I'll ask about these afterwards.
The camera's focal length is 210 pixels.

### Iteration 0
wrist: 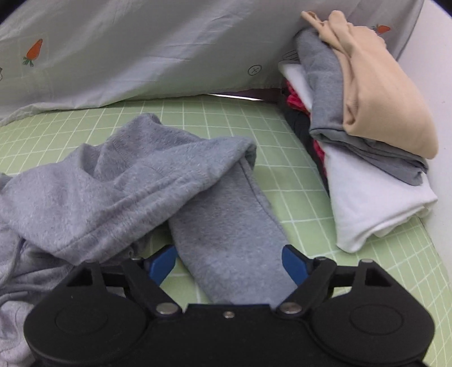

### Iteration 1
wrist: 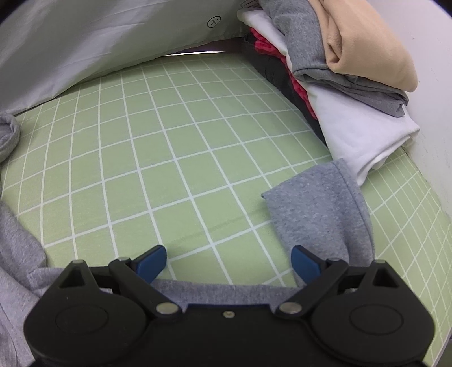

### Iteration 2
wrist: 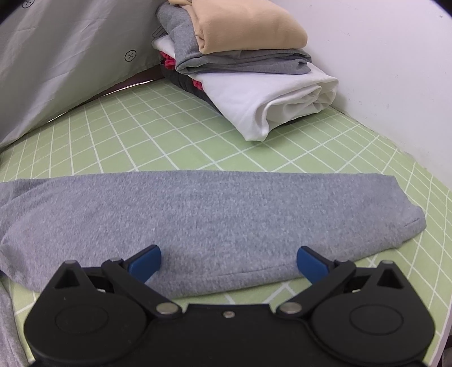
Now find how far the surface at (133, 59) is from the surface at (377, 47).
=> 48.7 centimetres
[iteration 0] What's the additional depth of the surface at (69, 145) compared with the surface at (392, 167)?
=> Around 3.3 centimetres, I think.
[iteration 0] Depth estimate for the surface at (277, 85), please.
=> Maybe 41.0 centimetres.
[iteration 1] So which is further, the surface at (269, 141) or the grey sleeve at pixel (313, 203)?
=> It's the surface at (269, 141).
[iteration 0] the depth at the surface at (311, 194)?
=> The surface at (311, 194) sits about 27.2 centimetres away.
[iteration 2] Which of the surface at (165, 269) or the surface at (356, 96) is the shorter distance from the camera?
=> The surface at (165, 269) is nearer.
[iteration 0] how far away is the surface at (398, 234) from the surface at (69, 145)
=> Around 53.8 centimetres.
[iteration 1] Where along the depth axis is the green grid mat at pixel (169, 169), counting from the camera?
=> It's about 19.6 centimetres away.
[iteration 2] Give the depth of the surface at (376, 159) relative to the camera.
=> That's 26.8 centimetres.
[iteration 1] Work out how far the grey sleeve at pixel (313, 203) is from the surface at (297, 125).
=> 13.9 centimetres
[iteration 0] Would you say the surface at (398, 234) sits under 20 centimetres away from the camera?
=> no
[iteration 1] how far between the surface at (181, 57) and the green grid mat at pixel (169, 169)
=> The distance is about 28.1 centimetres.
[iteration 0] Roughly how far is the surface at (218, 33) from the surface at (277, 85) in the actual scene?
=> Around 19.8 centimetres, point to point.
